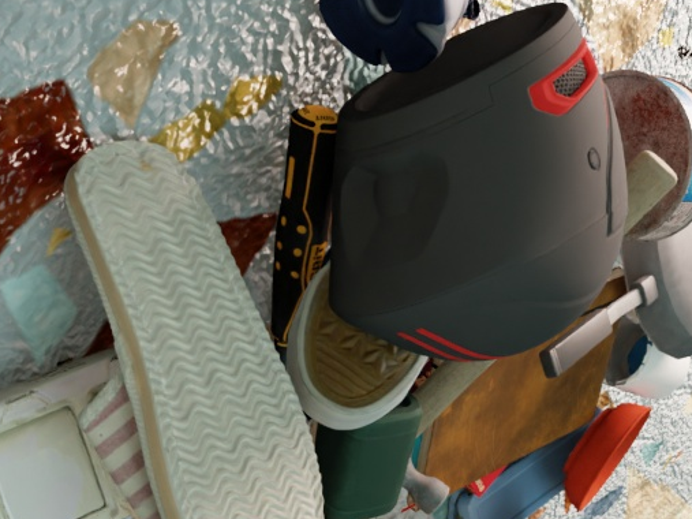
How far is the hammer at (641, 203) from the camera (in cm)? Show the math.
Edge pixels: (678, 179), (405, 475)
True span across the view ~ 28.4 cm
Span in pixels = sqrt((678 - 405)**2 + (475 - 179)**2) = 403 px
Focal length ~ 1250 px
Distance from the camera = focal length * true span / span in pixels = 1250 * 28.4 / 403 = 88.1 cm
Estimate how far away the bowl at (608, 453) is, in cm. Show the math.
Edge pixels: (638, 404), (568, 504)
True span across the view ~ 11.7 cm
Span in pixels = sqrt((638 - 568)**2 + (504 - 404)**2) = 122 px
Distance from the camera = focal length * true span / span in pixels = 1250 * 11.7 / 122 = 119.9 cm
